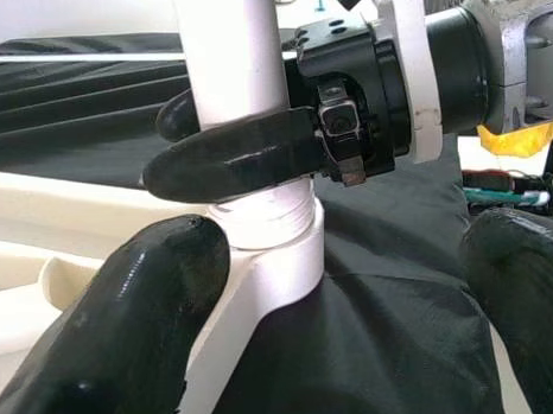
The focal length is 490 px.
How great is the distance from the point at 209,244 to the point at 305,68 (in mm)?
98

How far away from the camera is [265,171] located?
6.77 inches

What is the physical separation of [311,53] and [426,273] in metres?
0.134

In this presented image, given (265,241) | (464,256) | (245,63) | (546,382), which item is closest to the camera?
(546,382)

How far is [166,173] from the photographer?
0.587 feet

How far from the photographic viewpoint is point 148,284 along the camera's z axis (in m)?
0.073

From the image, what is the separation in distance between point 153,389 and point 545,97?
0.562 ft

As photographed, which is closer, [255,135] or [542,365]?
[542,365]

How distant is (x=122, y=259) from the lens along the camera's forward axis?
0.077 meters

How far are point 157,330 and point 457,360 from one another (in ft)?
0.558

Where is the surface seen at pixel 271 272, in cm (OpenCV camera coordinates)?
(-0.2, 3.0, 22.3)

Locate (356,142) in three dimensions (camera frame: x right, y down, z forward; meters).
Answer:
(0.029, -0.023, 0.173)

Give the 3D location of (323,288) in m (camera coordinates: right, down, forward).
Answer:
(0.024, 0.042, 0.247)

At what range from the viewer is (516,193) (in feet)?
3.178

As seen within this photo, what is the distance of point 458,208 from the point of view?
11.44 inches

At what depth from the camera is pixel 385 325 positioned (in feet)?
0.734

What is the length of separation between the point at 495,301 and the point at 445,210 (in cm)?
21.5

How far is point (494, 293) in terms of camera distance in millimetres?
85

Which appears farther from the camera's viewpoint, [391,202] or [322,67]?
[391,202]

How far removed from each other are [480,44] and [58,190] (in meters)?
0.222

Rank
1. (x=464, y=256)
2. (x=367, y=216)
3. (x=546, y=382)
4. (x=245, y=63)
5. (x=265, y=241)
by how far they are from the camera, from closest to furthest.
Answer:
1. (x=546, y=382)
2. (x=464, y=256)
3. (x=245, y=63)
4. (x=265, y=241)
5. (x=367, y=216)

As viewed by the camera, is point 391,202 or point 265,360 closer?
point 265,360

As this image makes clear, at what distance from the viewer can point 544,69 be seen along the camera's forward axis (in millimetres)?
169
